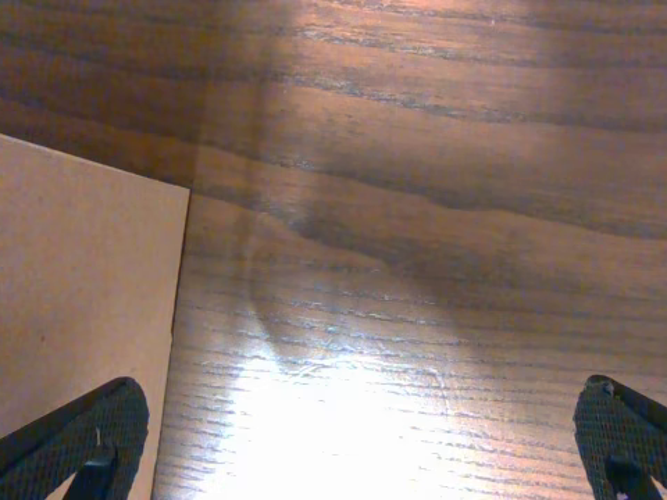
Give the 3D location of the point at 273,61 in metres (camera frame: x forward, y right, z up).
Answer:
(0.142, -0.019, 0.059)

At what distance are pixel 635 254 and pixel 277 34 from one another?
127 millimetres

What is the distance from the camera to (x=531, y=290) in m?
0.129

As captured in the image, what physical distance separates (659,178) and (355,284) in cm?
9.3

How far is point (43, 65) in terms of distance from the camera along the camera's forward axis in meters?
0.154

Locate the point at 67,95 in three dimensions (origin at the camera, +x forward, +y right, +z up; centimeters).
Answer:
(15.3, -8.9, 5.2)

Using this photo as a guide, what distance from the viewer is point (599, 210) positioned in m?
0.127

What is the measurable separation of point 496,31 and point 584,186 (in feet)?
0.173

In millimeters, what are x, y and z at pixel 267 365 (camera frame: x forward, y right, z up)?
(142, -21, -36)

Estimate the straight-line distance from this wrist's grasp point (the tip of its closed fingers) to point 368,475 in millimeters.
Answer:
54

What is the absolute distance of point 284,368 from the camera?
14.1cm

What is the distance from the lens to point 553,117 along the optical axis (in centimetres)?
12.8

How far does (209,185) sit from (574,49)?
0.118 meters

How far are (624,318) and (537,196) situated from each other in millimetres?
43

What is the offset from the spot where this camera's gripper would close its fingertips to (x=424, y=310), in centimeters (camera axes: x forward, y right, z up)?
(3.9, 2.3, 1.6)

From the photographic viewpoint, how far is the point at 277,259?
0.141m

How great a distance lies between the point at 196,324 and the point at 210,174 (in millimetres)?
48

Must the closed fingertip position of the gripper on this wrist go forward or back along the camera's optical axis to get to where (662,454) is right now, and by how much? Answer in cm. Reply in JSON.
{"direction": "back", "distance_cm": 3.2}

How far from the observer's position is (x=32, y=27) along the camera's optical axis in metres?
0.155

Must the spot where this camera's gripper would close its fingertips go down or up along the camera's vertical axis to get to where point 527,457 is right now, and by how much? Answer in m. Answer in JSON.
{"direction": "down", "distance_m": 0.026}

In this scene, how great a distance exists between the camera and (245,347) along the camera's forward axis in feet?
0.471

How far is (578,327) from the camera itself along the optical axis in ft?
0.416
